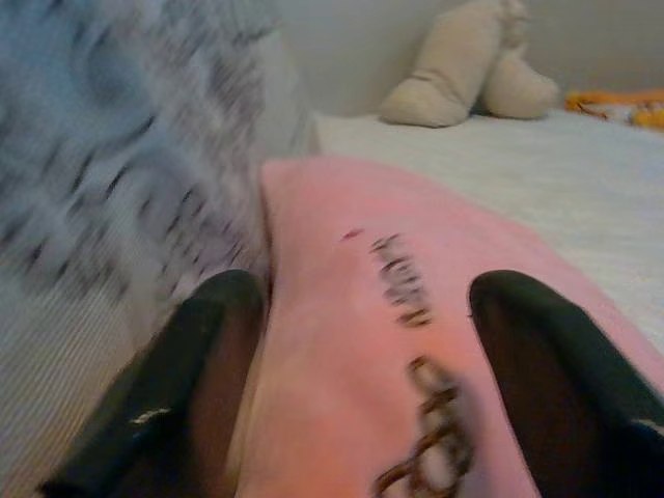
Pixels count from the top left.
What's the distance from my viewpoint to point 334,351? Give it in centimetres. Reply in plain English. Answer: Its depth is about 14.2 cm.
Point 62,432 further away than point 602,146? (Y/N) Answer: N
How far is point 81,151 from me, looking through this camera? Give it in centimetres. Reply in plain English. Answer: Approximately 11.1 cm.
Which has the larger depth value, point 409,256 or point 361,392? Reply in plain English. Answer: Point 409,256 is deeper.
